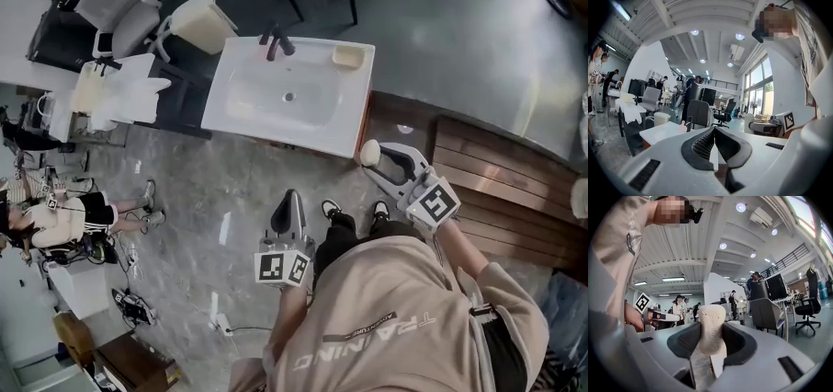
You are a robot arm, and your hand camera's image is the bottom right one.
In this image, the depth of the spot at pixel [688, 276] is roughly 118.9 inches.
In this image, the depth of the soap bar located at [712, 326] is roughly 4.1 inches.
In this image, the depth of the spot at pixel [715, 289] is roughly 163.2 inches.
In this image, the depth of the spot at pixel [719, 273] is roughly 303.4 inches.
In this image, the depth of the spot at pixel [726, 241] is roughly 149.7 inches.
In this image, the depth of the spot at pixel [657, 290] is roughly 157.3 inches.
